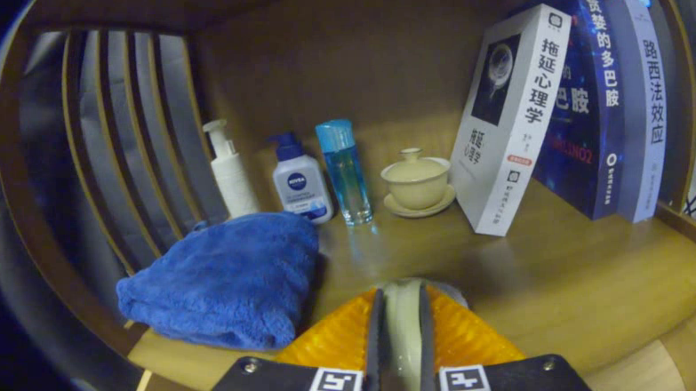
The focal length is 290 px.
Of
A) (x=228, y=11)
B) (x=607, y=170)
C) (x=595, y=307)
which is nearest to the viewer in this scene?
(x=595, y=307)

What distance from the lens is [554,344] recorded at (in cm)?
12.2

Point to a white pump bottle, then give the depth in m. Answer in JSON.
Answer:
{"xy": [229, 173], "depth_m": 0.361}

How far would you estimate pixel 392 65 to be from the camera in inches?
14.11

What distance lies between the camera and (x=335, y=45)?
355mm

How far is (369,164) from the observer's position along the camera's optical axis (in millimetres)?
418

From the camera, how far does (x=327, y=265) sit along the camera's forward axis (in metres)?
0.288

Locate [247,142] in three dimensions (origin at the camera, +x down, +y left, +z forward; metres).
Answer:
(-0.090, 0.158, 0.426)

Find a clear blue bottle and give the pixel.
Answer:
(344, 169)

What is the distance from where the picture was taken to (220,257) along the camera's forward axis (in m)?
0.226

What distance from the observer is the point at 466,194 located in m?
0.298

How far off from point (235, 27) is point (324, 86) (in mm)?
192

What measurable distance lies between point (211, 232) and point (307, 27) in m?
0.330

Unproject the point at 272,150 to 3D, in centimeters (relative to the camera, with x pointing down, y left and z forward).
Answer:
(-7.5, 11.6, 42.6)

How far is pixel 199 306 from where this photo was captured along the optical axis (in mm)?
168

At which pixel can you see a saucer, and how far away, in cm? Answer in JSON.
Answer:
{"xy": [430, 211], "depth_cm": 31.6}

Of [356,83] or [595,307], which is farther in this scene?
[356,83]

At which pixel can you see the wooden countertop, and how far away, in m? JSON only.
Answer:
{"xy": [584, 276], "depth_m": 0.160}

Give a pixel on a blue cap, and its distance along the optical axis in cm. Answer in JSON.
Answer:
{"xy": [285, 147], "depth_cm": 34.5}

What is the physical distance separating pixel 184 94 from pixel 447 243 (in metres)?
0.418

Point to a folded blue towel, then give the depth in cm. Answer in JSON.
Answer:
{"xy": [223, 276], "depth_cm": 19.6}

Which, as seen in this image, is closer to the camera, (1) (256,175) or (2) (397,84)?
(2) (397,84)

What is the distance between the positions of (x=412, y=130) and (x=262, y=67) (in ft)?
0.805
